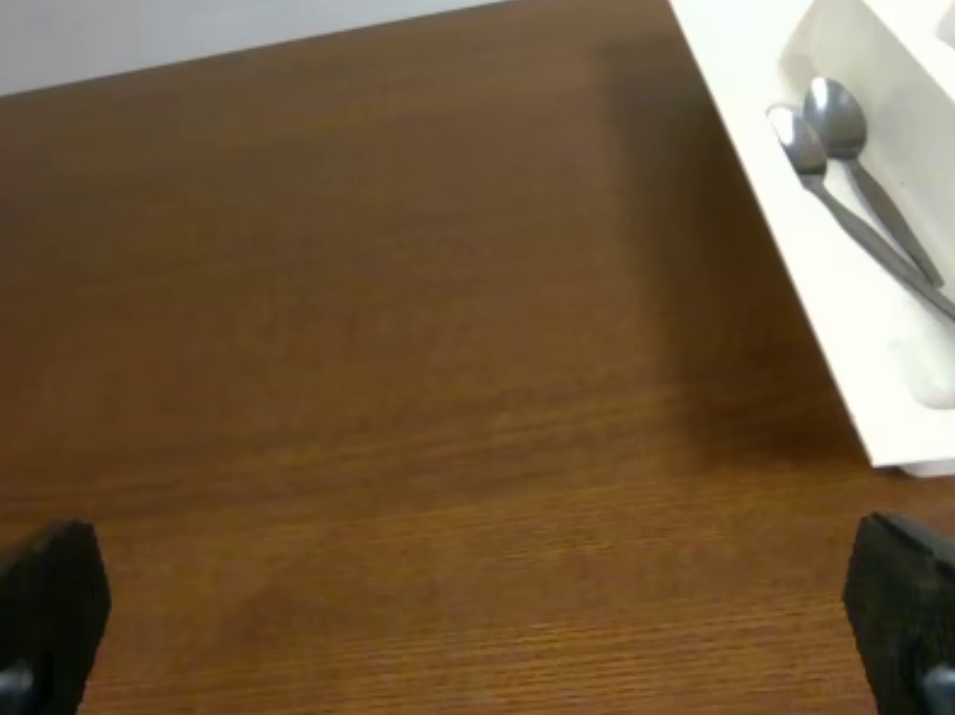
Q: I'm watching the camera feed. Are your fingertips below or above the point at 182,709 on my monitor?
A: above
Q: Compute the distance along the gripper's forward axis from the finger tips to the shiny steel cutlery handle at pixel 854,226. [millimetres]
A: 244 millimetres
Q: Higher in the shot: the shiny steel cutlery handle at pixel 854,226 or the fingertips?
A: the shiny steel cutlery handle at pixel 854,226
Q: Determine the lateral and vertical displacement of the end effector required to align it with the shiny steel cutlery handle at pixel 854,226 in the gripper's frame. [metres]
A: right by 0.160 metres, then down by 0.056 metres
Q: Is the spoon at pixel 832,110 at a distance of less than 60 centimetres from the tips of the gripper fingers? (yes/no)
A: yes
